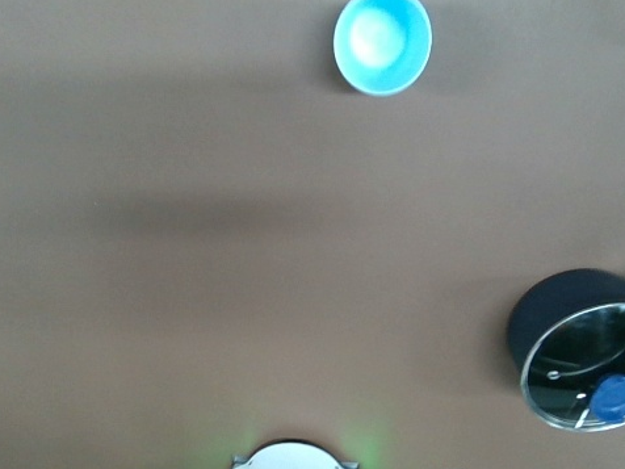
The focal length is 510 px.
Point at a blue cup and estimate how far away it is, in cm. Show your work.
Position in the image: (384, 32)
Endpoints: (334, 40), (431, 40)
Size in the image = 431 - 334 = 97 px
Actual size ≈ 8.0 cm
Depth = focal length * actual size / size in the image = 510 * 8.0 / 97 = 42.1 cm
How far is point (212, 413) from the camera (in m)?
0.703
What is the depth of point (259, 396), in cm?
68.4
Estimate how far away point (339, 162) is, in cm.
51.7
